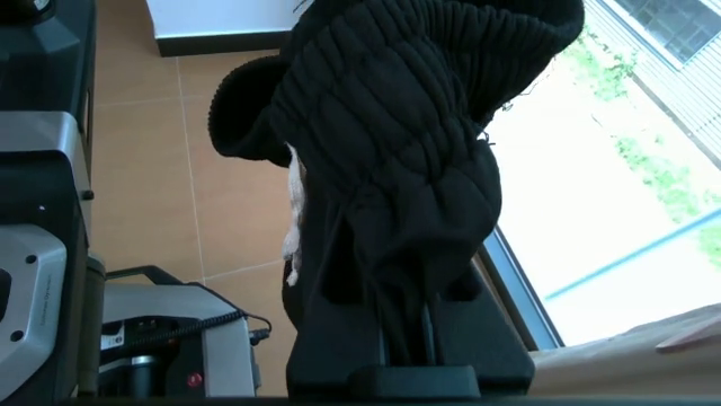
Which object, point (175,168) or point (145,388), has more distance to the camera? point (175,168)
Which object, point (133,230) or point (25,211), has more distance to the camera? point (133,230)
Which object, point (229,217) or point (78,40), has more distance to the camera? point (229,217)
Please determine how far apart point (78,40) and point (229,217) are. around 90.3 centimetres
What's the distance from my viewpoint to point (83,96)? around 35.4 centimetres
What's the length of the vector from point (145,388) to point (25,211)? around 63.5 centimetres
